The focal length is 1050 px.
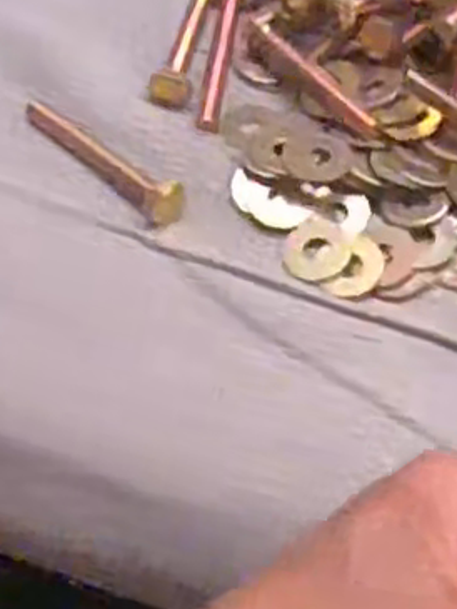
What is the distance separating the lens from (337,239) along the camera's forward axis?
1.061ft

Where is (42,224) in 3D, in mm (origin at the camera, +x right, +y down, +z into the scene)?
(-56, -24, 328)

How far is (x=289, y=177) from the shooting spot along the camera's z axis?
0.33 metres

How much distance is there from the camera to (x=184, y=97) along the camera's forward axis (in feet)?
1.17

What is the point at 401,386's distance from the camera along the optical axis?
298 mm

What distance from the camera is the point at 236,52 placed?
366mm

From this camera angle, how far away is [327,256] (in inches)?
12.63

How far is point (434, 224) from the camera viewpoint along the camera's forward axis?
320 millimetres

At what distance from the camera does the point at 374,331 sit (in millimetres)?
308

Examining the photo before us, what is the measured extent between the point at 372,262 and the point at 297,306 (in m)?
0.03

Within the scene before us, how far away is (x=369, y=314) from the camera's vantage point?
311mm

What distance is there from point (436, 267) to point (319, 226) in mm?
39

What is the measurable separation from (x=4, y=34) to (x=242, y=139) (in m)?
0.10

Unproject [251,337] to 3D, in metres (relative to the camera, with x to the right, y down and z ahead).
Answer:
(0.007, 0.010, 0.310)

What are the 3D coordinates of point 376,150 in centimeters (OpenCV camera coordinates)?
(4.6, -4.8, 32.8)
